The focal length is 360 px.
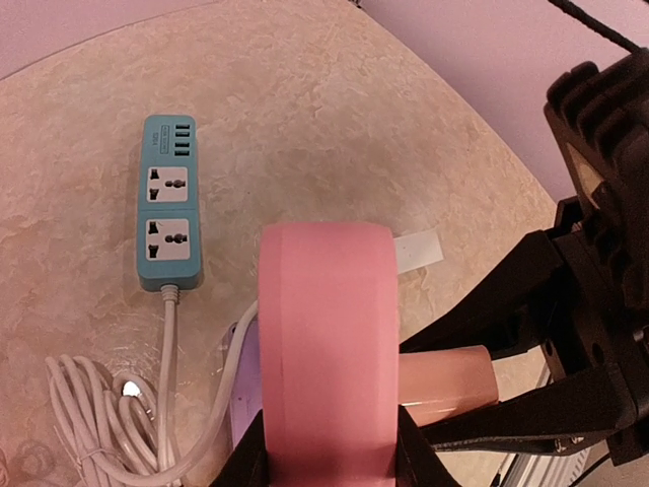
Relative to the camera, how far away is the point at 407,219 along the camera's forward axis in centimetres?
39.7

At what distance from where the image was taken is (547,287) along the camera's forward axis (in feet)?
0.360

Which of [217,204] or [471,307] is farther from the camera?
[217,204]

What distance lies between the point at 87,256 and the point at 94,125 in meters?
0.142

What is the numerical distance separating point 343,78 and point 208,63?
187 mm

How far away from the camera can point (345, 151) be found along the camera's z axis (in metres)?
0.404

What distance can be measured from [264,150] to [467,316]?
0.294 meters

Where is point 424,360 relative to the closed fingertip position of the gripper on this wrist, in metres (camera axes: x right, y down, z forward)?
(0.031, -0.012, 0.017)

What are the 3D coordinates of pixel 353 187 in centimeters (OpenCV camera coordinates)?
(3.0, -6.2, 38.5)

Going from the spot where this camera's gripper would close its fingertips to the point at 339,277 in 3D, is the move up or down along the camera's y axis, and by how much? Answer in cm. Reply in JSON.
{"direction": "up", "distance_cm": 4.4}

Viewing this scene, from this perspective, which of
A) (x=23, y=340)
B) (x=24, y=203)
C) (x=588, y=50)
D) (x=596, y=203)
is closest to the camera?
(x=596, y=203)

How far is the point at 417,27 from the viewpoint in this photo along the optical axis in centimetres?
63.2

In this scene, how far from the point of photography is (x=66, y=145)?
275mm

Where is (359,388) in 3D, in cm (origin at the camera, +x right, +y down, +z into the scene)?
(0.7, 3.0, 7.2)

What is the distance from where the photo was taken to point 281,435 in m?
0.070

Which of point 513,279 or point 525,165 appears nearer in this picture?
point 513,279

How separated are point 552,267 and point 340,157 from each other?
0.315m

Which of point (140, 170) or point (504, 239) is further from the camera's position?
point (504, 239)

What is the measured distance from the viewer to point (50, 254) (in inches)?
9.23

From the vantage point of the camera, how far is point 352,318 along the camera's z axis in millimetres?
73

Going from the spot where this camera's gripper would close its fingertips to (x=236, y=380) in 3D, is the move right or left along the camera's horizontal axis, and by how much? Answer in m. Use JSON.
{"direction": "left", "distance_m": 0.062}

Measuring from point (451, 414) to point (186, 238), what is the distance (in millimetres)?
223

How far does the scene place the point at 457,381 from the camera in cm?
10.5

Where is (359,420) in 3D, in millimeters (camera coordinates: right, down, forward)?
(7, 38, 71)

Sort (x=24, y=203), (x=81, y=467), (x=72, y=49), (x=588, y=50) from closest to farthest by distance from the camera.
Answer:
(x=81, y=467) < (x=24, y=203) < (x=72, y=49) < (x=588, y=50)

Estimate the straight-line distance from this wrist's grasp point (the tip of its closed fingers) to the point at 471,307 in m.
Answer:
0.063

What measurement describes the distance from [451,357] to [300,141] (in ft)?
1.049
